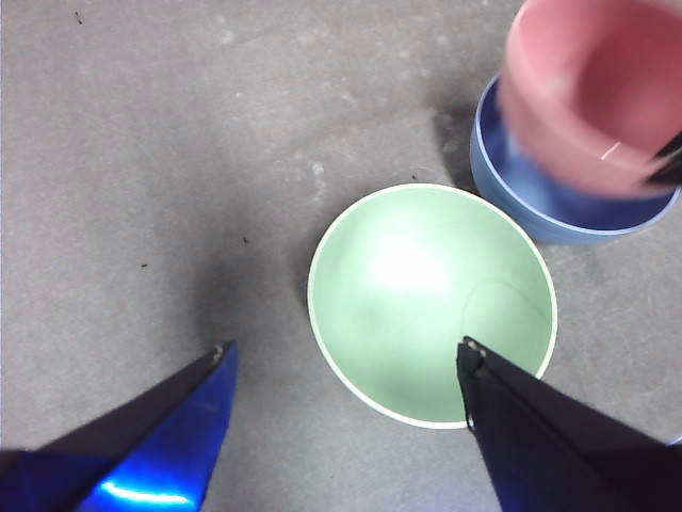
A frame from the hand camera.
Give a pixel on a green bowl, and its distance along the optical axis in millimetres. (432, 304), 356 mm
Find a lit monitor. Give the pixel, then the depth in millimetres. lit monitor not found
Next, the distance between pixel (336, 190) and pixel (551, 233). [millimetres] 167
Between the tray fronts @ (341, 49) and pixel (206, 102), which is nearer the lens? not found
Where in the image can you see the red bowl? (586, 91)
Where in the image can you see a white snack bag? white snack bag not visible
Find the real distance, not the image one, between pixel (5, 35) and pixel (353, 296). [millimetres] 390
